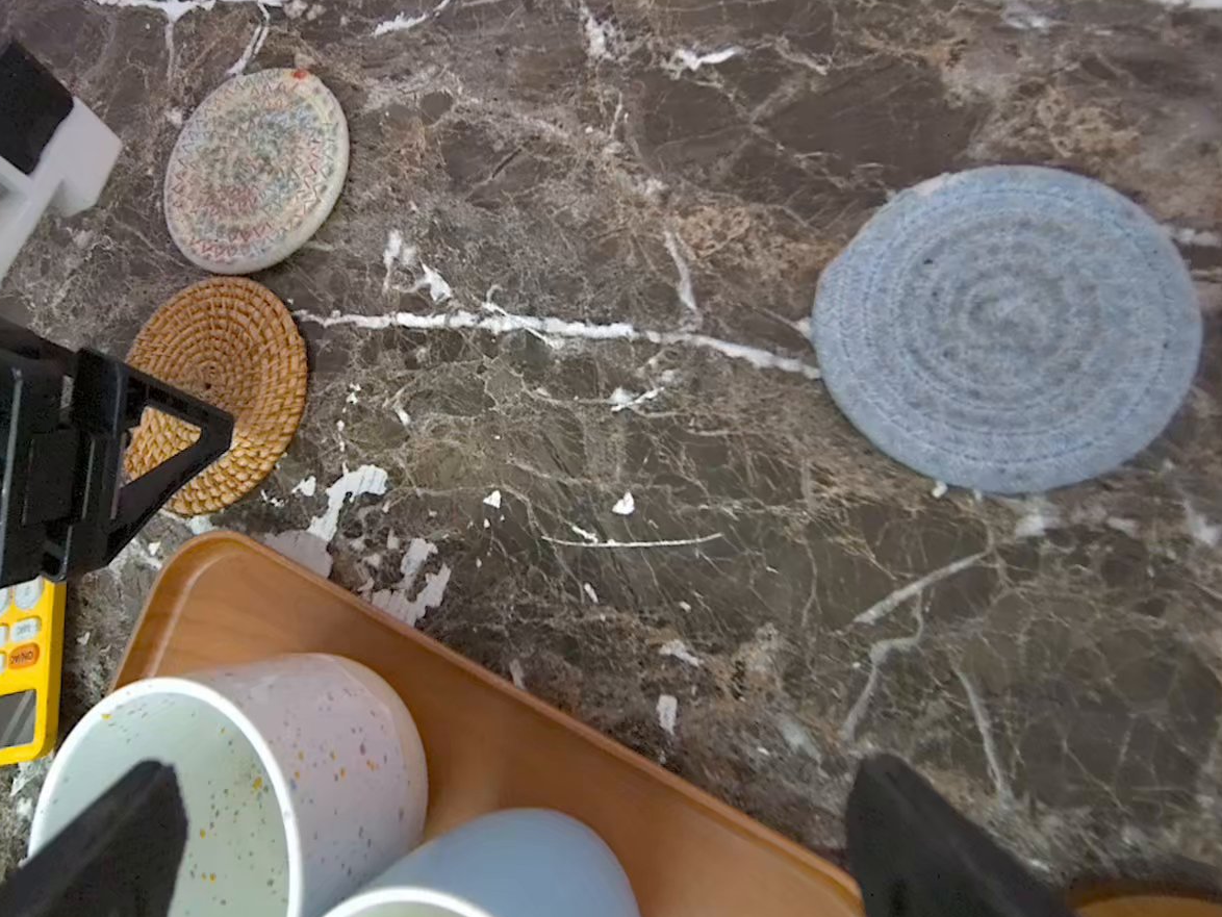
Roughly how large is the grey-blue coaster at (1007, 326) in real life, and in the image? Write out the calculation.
Physical span ≈ 10.9 cm
Edges: (894, 460), (1130, 200)
Span in pixels = sqrt((1130 - 894)^2 + (460 - 200)^2) = 351 px
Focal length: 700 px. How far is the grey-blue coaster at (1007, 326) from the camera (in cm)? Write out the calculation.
Distance = focal length * physical span / span in pixels = 700 * 10.9 / 351 = 21.7 cm
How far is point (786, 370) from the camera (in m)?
0.255
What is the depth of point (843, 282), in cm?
24.9
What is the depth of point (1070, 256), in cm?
22.9
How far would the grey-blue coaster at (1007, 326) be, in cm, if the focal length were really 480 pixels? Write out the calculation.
Distance = focal length * physical span / span in pixels = 480 * 10.9 / 351 = 14.9 cm
